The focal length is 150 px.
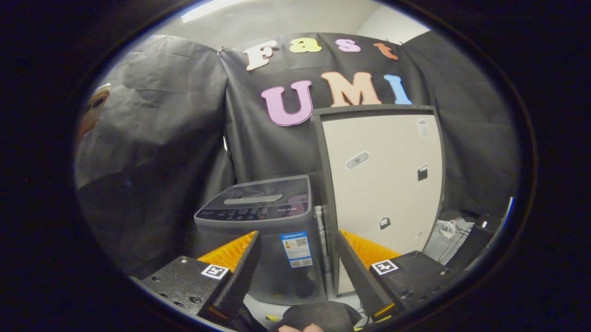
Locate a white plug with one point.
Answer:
[445, 229]

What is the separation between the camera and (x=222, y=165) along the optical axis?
24.12 inches

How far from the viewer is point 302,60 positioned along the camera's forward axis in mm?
544

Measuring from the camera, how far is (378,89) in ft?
1.788

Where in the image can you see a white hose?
(321, 230)

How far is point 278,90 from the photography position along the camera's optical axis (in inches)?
22.98

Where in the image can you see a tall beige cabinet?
(383, 184)

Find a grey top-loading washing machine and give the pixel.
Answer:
(263, 230)

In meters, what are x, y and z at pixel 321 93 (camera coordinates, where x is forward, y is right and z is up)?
(0.574, 0.101, 0.393)

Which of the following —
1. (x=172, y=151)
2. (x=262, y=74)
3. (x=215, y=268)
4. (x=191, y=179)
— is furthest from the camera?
(x=262, y=74)

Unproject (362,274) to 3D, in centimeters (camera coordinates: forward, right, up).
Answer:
(6.6, 3.9, -7.2)

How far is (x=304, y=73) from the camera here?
0.558 meters

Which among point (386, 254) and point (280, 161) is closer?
point (386, 254)

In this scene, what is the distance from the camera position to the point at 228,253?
9.3 centimetres

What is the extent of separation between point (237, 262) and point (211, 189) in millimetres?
574

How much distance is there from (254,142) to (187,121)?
312 mm

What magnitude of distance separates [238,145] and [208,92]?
360 mm

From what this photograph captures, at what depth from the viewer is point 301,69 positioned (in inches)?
21.84

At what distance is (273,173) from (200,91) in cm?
56.5

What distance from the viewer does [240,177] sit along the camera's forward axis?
634 mm

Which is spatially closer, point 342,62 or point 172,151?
point 172,151
